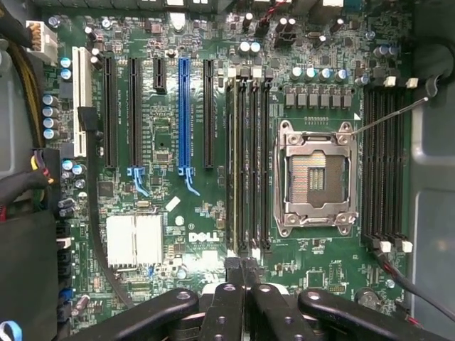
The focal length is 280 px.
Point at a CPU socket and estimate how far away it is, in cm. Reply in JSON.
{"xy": [314, 177], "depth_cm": 24.8}
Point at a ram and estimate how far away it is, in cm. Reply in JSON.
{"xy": [233, 164], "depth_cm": 23.8}
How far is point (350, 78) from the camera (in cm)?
25.0
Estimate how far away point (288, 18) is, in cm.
24.2
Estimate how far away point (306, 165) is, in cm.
24.7
